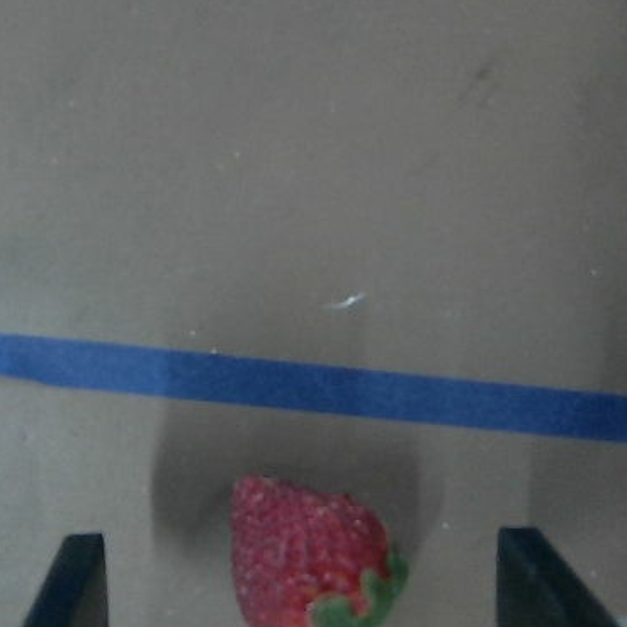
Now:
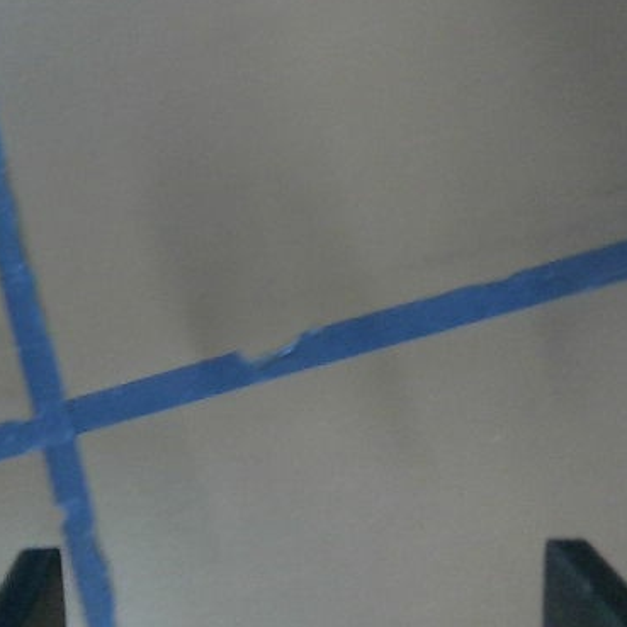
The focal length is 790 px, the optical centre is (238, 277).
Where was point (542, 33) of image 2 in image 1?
out of view
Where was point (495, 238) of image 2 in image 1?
out of view
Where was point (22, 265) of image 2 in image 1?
out of view
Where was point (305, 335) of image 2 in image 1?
out of view
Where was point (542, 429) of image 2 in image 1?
out of view
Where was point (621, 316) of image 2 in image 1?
out of view
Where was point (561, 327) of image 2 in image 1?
out of view
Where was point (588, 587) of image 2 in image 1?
on the gripper
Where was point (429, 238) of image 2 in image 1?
out of view
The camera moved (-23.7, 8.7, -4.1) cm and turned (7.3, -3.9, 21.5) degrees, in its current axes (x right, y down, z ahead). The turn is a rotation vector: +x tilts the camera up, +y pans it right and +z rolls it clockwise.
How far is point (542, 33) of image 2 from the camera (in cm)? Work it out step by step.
In image 1: out of view, so can't triangulate
Estimated depth ~ 20.8 cm
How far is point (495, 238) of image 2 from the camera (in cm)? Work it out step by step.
In image 1: out of view, so can't triangulate
Estimated depth ~ 20.8 cm
